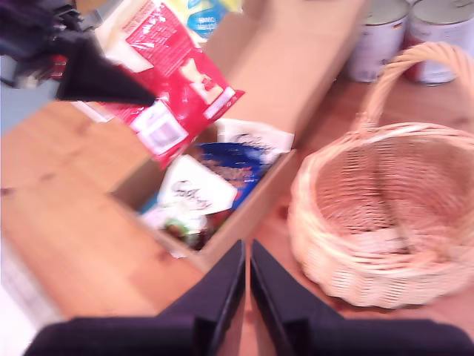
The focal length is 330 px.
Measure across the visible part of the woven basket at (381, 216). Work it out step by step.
Actual size: about 24.0 cm
Endpoints: (381, 76), (381, 306)
Apparent size = 306 - 76 = 230 px
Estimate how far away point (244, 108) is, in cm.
54.1
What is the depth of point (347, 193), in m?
0.460
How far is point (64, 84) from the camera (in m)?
0.287
